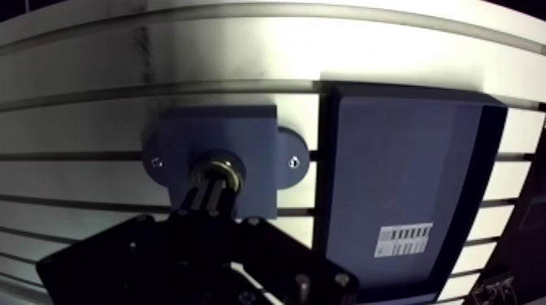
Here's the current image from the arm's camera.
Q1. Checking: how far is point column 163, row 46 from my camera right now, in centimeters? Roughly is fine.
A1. Roughly 18 centimeters.

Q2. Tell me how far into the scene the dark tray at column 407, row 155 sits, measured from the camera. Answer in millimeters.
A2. 211 millimeters, roughly.

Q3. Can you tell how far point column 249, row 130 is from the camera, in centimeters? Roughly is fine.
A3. 18 centimeters from the camera.

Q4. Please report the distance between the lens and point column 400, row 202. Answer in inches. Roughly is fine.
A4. Depth: 9 inches.

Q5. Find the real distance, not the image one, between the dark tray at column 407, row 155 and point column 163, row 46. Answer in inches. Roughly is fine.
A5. 7 inches

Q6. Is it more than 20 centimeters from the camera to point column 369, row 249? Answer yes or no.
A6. yes

